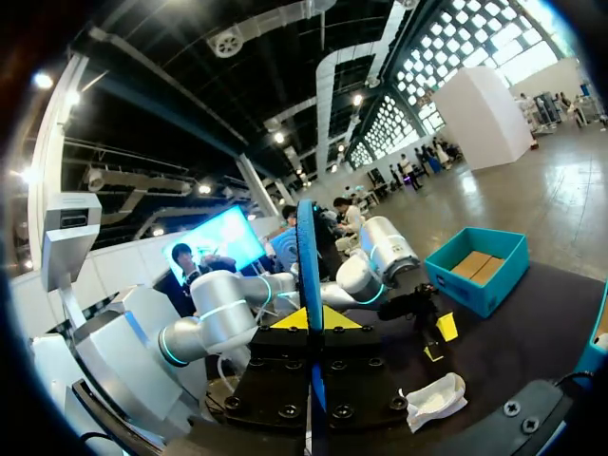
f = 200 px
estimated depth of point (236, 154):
550.5 cm.
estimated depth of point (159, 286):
211.0 cm.
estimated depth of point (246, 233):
210.4 cm.
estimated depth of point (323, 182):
720.8 cm.
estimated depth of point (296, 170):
722.2 cm.
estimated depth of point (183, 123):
319.5 cm.
